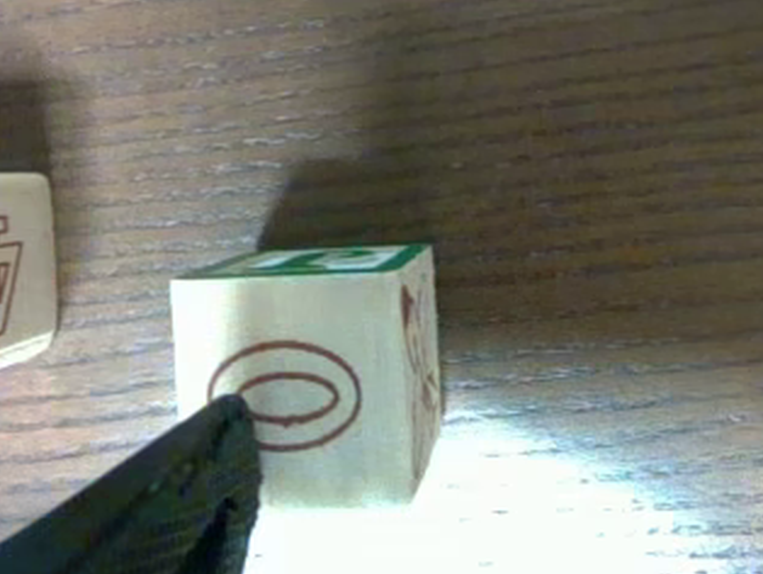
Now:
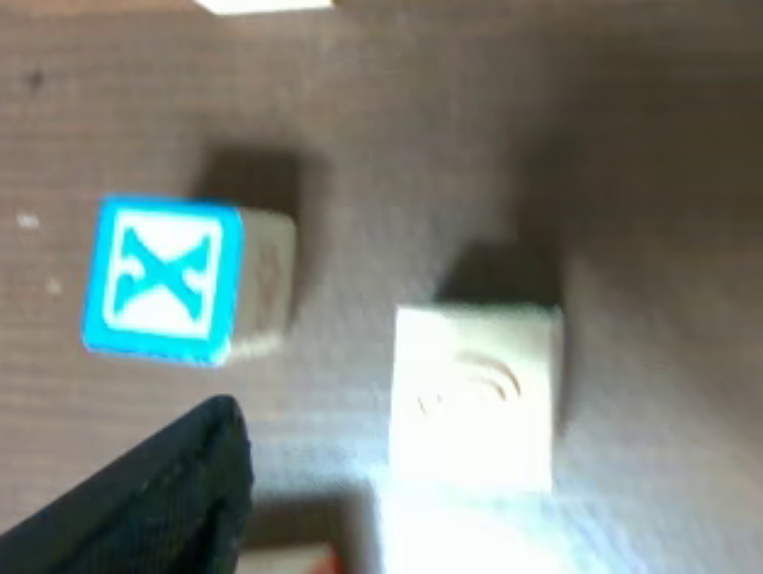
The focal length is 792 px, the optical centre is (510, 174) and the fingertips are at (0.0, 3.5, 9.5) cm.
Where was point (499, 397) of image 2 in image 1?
[332, 397]
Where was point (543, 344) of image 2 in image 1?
[389, 308]
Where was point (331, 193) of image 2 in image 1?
[91, 128]
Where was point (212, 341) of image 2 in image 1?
out of view
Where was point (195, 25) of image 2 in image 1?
out of view
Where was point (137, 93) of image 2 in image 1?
out of view
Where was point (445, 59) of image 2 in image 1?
out of view
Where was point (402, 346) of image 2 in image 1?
[181, 340]
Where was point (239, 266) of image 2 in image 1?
out of view
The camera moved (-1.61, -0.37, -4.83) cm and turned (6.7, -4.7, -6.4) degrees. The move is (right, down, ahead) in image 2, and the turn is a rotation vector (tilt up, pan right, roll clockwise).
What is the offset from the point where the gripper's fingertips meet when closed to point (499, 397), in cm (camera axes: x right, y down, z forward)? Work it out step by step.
Same point in image 1: (332, 397)
Lens distortion: small
With the camera's turn undone = (332, 397) rotated by (-6.7, 4.7, 6.4) degrees = (364, 478)
Shift in x = 364 - 499 = -135 px
Pixels from centre = 364 - 510 = -146 px
Depth = (focal length * move right - pixels from centre * move ahead) / shift = (792 * (-1.61) - (-146) * (-4.83)) / (-135) = (-1275.12 - 705.18) / (-135) = -1980.3 / (-135) = 14.7 cm
Right of the camera = (x - centre x) * depth / focal length = (499 - 510) * 14.7 / 792 = -0.2 cm
Down from the camera = (y - centre y) * depth / focal length = (397 - 174) * 14.7 / 792 = 4.1 cm
From the fingertips = (right, down, depth) - fingertips = (-0.2, 4.1, 14.7) - (0.0, 3.5, 9.5) = (-0.2, 0.6, 5.2) cm
If I closed now, would that point be between the fingertips? no
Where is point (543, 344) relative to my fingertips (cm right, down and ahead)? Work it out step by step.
Same point in image 1: (389, 308)
Lens distortion: small
With the camera's turn undone = (389, 308) rotated by (-6.7, 4.7, 6.4) degrees = (433, 393)
Shift in x = 433 - 543 = -110 px
Pixels from centre = 433 - 510 = -77 px
Depth = (focal length * move right - pixels from centre * move ahead) / shift = (792 * (-1.61) - (-77) * (-4.83)) / (-110) = (-1275.12 - 371.91) / (-110) = -1647.03 / (-110) = 15.0 cm
Right of the camera = (x - centre x) * depth / focal length = (543 - 510) * 15.0 / 792 = 0.6 cm
Down from the camera = (y - centre y) * depth / focal length = (344 - 174) * 15.0 / 792 = 3.2 cm
From the fingertips = (right, down, depth) - fingertips = (0.6, 3.2, 15.0) - (0.0, 3.5, 9.5) = (0.6, -0.3, 5.5) cm
If I closed now, would that point be between the fingertips? no
